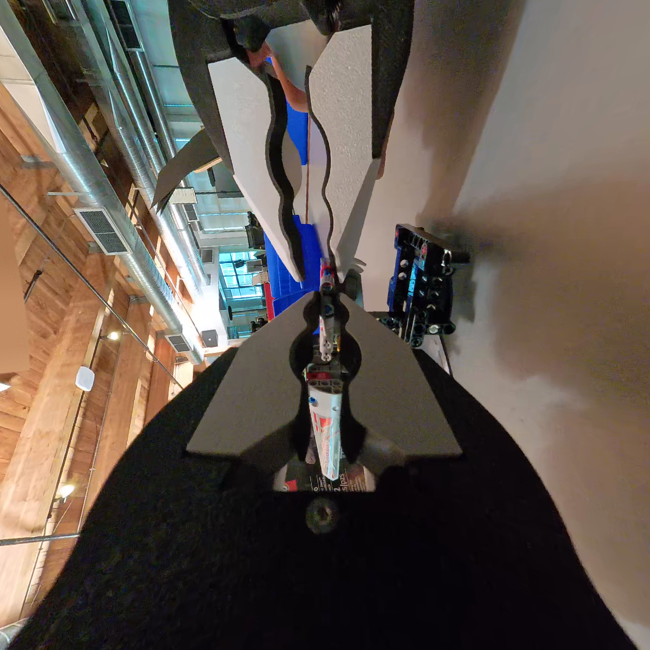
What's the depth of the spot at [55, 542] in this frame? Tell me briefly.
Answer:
310 cm from the camera.
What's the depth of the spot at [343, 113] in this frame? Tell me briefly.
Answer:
11 cm from the camera.
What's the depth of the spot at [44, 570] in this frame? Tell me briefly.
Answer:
291 cm from the camera.
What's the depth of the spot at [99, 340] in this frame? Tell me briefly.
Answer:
427 cm from the camera.
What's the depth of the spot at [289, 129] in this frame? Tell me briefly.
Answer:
51 cm from the camera.
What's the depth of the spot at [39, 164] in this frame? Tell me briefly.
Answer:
335 cm from the camera.
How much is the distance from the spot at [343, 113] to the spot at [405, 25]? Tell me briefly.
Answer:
Around 3 cm, point to point.
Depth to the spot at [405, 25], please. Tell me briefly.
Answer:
Roughly 9 cm from the viewpoint.
